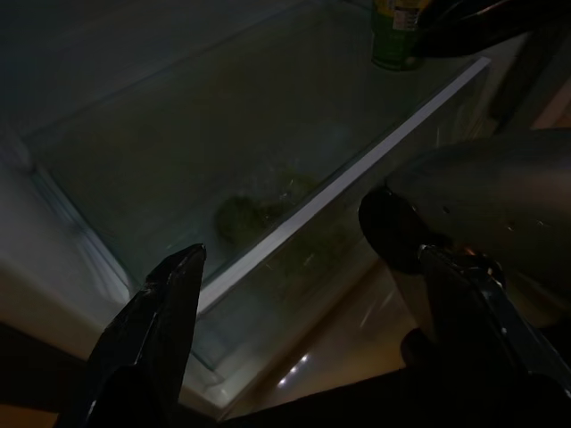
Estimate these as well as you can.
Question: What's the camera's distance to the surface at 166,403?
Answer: I'd estimate 7.4 centimeters.

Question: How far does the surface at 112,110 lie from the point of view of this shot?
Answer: Roughly 37.6 centimeters.

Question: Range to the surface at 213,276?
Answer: Close to 25.4 centimeters.

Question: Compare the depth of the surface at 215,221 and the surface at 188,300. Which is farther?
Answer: The surface at 215,221 lies farther out.

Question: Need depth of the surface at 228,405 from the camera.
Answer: Roughly 41.9 centimeters.

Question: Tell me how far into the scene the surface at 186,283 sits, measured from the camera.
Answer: 9.0 centimeters from the camera.

